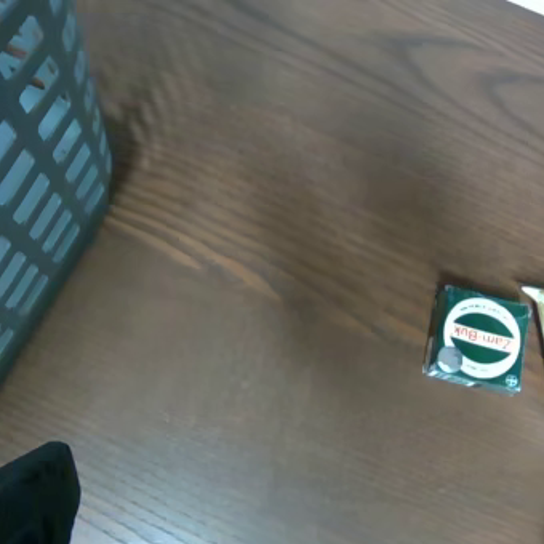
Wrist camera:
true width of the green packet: 6.5 cm
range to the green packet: 35.9 cm
